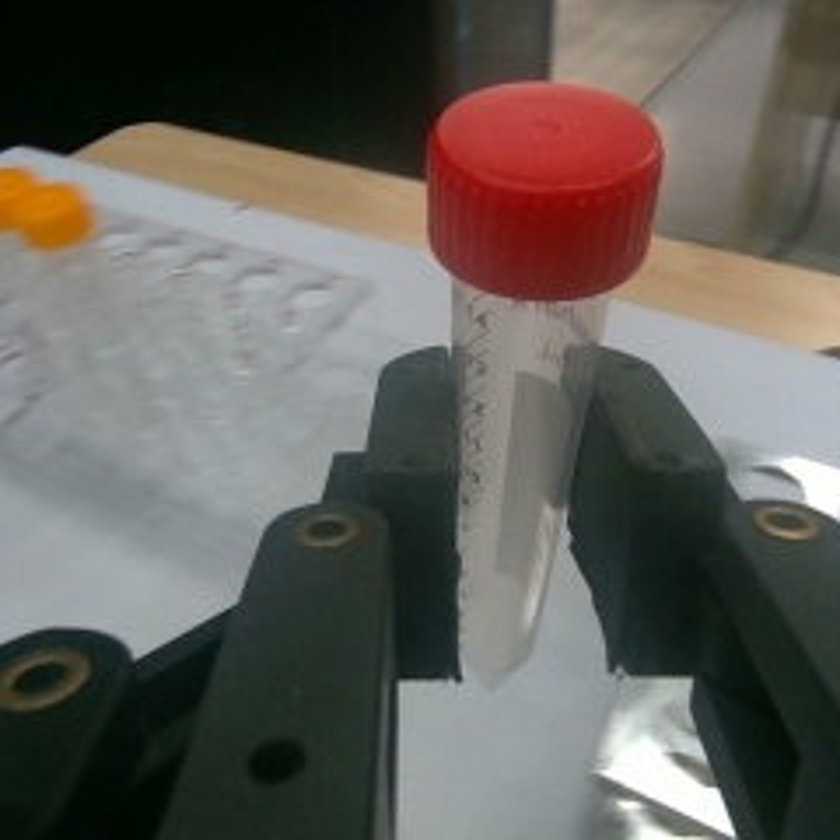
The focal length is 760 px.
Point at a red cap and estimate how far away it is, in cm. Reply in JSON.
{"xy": [544, 148], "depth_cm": 6.2}
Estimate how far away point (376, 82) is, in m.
1.41
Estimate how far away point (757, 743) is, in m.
0.07
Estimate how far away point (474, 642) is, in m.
0.12
